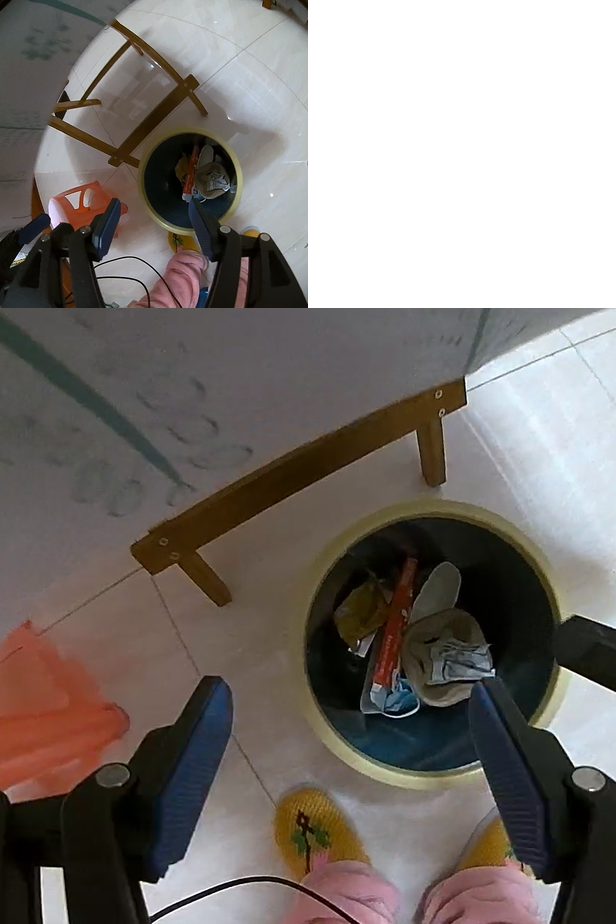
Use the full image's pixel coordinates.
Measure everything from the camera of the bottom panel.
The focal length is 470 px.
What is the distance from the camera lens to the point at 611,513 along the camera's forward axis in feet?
1.907

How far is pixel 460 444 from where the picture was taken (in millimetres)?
604

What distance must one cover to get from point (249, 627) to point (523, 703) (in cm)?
36.4

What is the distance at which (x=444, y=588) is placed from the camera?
0.511m

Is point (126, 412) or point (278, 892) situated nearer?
point (126, 412)

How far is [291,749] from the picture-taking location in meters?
0.612

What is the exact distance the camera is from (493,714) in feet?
0.318

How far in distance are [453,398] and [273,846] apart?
631mm

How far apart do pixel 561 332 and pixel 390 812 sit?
0.820 m

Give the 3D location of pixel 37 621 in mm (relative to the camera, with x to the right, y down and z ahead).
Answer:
(-432, 19, 652)

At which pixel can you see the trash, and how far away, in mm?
[414, 640], 514 mm

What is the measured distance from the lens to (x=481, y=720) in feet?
0.341

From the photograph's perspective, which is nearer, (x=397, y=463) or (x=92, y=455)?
(x=92, y=455)

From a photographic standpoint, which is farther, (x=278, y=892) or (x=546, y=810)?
(x=278, y=892)

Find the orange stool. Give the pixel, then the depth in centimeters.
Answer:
(30, 723), 46.5 centimeters

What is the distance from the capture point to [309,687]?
0.365m

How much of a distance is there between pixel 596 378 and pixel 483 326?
729 millimetres

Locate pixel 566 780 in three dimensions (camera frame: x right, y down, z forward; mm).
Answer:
(46, 32, 72)

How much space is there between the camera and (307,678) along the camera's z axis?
0.367m

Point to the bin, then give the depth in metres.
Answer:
(425,768), 0.381 metres
